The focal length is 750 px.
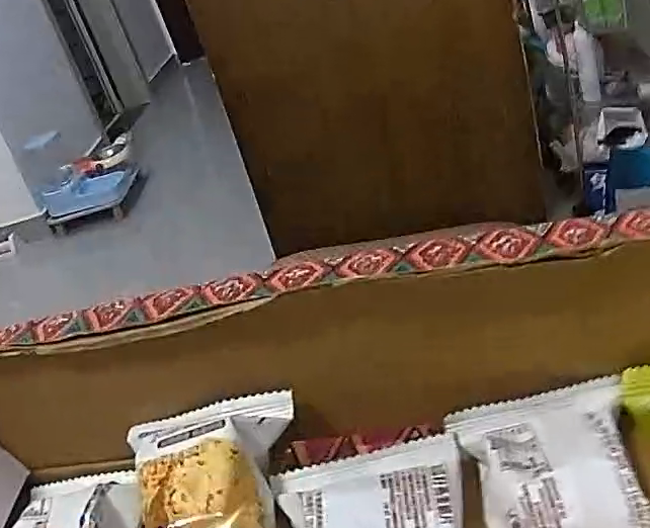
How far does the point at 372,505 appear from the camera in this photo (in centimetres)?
21.3

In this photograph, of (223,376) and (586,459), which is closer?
(586,459)

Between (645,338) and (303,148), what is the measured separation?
0.73 m

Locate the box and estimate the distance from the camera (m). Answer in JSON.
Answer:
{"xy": [360, 335], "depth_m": 0.237}

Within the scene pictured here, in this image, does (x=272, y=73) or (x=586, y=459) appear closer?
(x=586, y=459)

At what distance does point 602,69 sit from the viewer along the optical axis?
5.475ft

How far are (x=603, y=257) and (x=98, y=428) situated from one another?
184 millimetres

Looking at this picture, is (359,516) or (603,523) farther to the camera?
(359,516)

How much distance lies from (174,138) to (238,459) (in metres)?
3.07

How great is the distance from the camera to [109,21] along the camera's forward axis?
368.3 cm

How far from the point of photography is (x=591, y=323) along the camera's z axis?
0.749ft

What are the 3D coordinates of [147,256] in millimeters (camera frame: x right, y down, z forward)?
(-527, -27, 2215)

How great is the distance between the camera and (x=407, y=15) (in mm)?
855

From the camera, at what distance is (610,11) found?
1.50 metres

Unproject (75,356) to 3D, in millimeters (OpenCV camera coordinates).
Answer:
(-85, 31, 247)

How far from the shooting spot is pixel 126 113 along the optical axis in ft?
12.01

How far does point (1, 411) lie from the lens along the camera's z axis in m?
0.26

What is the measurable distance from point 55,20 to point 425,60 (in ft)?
8.72
